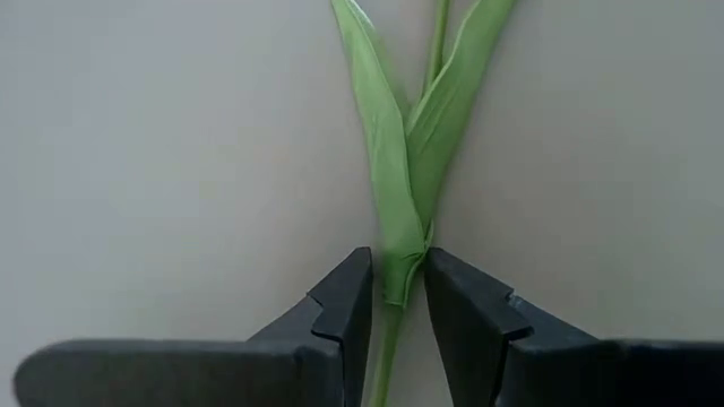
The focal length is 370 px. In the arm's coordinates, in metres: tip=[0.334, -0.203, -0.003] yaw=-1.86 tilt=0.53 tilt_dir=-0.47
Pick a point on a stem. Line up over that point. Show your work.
Stem: pixel (393, 311)
Spot straight below the gripper: (398, 270)
Offset right in the picture ≈ -0.003 m
Offset up in the picture ≈ -0.011 m
Picture right, in the arm's axes = (cos(yaw), sin(yaw)) = (cos(-1.86), sin(-1.86)) = (-0.285, -0.958)
Picture up, in the arm's axes = (-sin(yaw), cos(yaw)) = (0.958, -0.285)
Move = offset right * picture right + offset up * picture up = -0.003 * (-0.285, -0.958) + (-0.011) * (0.958, -0.285) = (-0.010, 0.006) m
Goal = tip + move = (0.334, -0.203) + (-0.010, 0.006) = (0.324, -0.197) m
Length of the move = sqrt((-0.010)^2 + 0.006^2) = 0.012 m
Lined up before moving (within 0.02 m)? 0.012 < 0.02, so yes
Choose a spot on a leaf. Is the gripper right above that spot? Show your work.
Leaf: pixel (378, 105)
Spot straight below the gripper: (398, 270)
Offset right in the picture ≈ -0.008 m
Offset up in the picture ≈ 0.045 m
Picture right, in the arm's axes = (cos(yaw), sin(yaw)) = (cos(-1.86), sin(-1.86)) = (-0.285, -0.958)
Picture up, in the arm's axes = (-sin(yaw), cos(yaw)) = (0.958, -0.285)
Move = offset right * picture right + offset up * picture up = -0.008 * (-0.285, -0.958) + 0.045 * (0.958, -0.285) = (0.045, -0.005) m
Goal = tip + move = (0.334, -0.203) + (0.045, -0.005) = (0.379, -0.208) m
Length of the move = sqrt(0.045^2 + (-0.005)^2) = 0.045 m
Lined up (within 0.02 m)? 0.045 >= 0.02, so no
